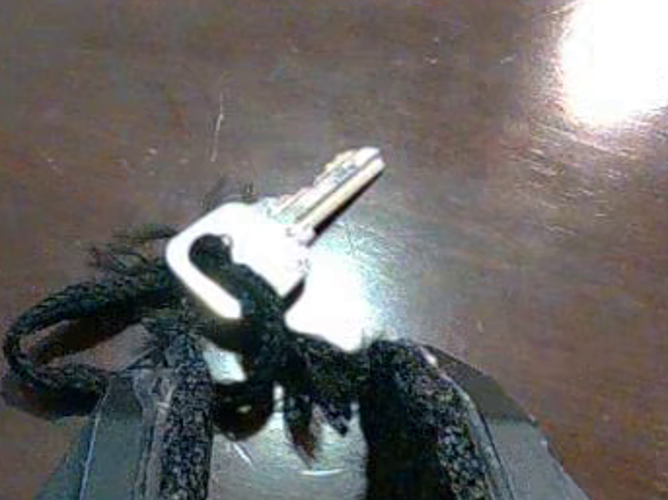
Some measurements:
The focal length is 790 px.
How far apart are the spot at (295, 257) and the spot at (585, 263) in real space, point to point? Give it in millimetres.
54 mm
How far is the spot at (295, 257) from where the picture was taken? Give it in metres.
0.139 m
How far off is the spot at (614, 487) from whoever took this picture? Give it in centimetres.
12.5 cm
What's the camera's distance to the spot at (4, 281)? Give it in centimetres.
13.4 cm
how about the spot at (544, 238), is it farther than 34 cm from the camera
no
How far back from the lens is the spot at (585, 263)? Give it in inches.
6.0 in
